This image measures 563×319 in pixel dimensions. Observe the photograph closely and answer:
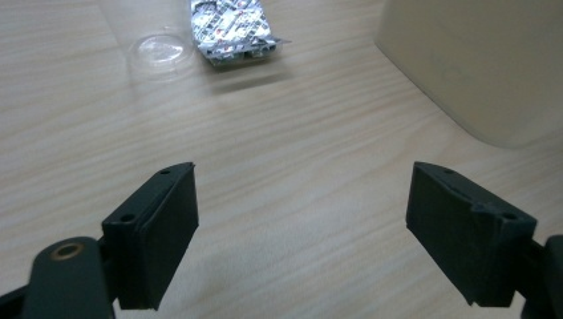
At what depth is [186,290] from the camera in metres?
0.122

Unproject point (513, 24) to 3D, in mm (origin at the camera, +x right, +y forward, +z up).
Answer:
(115, 141, 66)

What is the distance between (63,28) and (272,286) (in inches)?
9.52

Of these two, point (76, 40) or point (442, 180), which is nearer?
point (442, 180)

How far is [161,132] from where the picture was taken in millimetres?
168

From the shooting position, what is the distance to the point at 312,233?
5.52 inches

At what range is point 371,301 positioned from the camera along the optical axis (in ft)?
0.410

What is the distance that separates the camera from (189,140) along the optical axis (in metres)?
0.166

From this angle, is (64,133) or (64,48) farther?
(64,48)

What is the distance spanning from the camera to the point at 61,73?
0.619 feet

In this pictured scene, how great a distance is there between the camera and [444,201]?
0.078 metres

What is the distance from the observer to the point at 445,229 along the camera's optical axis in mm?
78

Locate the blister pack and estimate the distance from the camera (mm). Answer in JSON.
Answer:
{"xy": [233, 32], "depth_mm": 206}

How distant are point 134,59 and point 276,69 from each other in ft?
0.322

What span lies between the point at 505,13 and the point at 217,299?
193mm

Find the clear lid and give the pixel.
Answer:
(160, 52)

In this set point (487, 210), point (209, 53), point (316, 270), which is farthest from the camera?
point (209, 53)

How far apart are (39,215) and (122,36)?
0.112 meters

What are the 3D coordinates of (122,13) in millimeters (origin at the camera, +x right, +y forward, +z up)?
(-88, 160, 81)
